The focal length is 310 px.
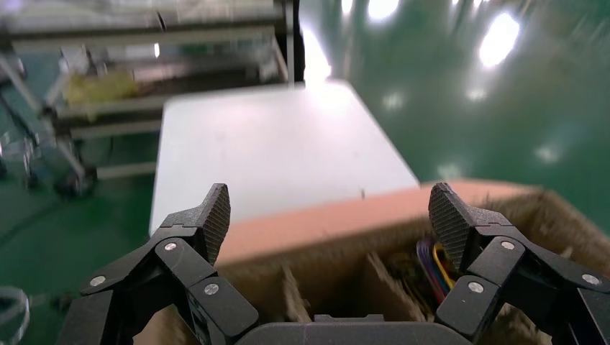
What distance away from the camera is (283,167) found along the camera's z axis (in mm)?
675

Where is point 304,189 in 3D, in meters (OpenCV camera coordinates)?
(-0.005, 0.027, 0.630)

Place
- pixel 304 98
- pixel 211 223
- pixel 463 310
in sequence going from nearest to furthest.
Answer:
pixel 463 310 < pixel 211 223 < pixel 304 98

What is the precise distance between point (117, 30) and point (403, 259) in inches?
45.43

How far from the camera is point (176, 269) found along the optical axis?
0.088m

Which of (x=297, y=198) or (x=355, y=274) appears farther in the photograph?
(x=297, y=198)

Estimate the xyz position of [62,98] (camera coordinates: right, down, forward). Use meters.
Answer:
(-1.006, -0.321, 1.276)

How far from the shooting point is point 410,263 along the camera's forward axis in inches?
11.97

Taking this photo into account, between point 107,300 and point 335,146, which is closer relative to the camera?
point 107,300

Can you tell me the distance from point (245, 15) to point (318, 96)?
1.514 feet

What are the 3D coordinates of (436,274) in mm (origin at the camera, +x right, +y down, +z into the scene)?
(112, 85, 269)

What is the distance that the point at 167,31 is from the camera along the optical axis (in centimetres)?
105.3

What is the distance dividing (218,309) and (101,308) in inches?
1.12

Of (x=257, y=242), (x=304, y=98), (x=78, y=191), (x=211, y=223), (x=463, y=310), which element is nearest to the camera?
(x=463, y=310)

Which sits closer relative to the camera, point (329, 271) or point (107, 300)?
point (107, 300)

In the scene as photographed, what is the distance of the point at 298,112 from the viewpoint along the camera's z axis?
82.1 centimetres

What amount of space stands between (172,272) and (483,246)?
9.9 centimetres

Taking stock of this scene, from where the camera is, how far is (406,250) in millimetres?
312

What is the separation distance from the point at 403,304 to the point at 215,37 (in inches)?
43.66

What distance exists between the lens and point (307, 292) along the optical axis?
0.306 meters

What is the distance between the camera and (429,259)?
28.0cm

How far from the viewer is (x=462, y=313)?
0.234 feet

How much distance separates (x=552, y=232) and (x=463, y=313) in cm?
32.7
